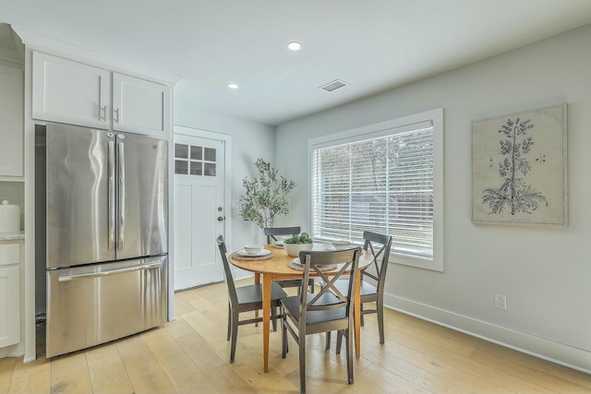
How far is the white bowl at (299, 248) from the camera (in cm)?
231.4
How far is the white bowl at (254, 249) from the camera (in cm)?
237.3
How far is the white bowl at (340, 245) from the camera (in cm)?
243.4
